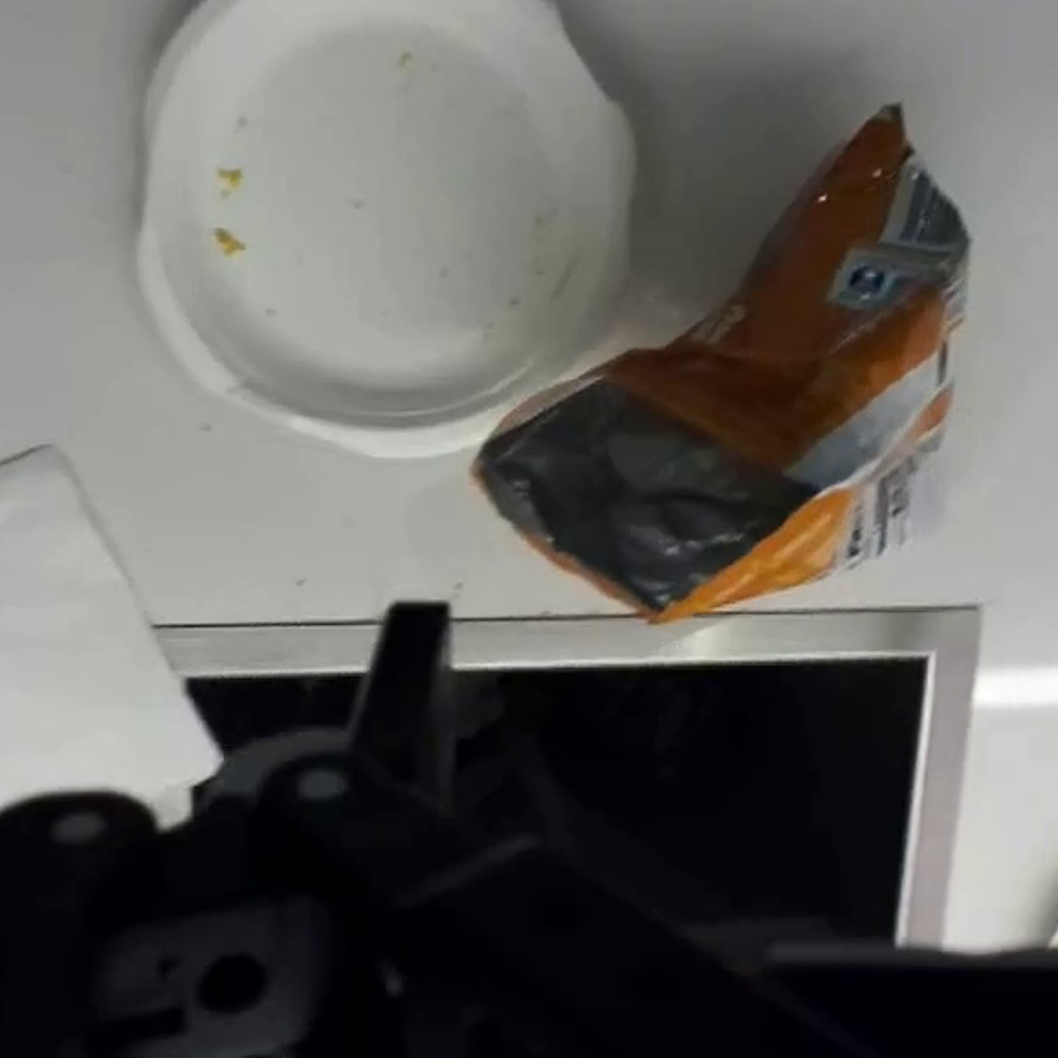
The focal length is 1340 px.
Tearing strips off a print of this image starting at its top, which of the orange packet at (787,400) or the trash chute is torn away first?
the orange packet

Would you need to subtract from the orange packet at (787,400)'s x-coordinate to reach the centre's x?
yes

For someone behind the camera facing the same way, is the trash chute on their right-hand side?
yes

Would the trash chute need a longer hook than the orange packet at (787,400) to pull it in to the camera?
yes

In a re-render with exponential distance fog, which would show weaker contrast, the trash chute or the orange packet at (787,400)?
the trash chute

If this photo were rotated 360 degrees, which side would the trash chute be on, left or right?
right

